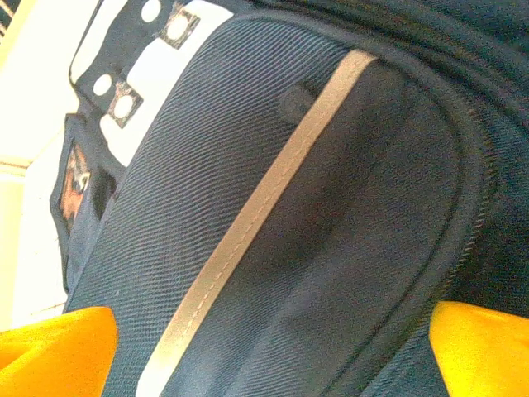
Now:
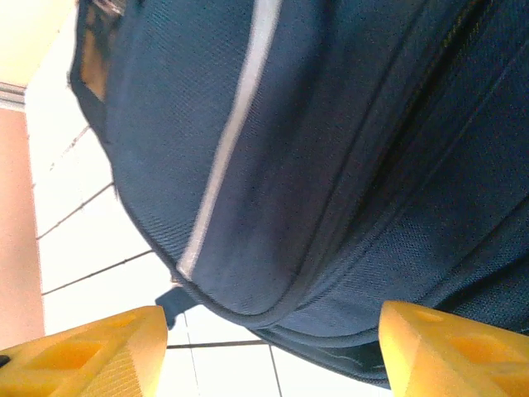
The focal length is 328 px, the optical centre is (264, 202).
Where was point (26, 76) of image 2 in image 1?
[31, 154]
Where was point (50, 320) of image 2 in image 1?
out of view
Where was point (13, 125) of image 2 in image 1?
[11, 198]
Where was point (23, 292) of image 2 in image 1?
out of view
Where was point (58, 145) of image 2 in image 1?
[45, 234]
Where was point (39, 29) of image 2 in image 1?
[47, 121]
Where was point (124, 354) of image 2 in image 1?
on the gripper
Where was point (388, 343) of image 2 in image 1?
on the gripper
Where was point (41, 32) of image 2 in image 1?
[49, 124]
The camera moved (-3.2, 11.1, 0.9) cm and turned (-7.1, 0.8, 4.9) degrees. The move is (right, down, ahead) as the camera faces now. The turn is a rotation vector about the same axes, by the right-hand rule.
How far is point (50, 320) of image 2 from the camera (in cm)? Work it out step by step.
Match in image 1: out of view, so can't triangulate
Estimated depth: about 54.4 cm
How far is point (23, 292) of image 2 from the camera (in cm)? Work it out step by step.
Match in image 1: out of view, so can't triangulate
Estimated depth: about 58.8 cm
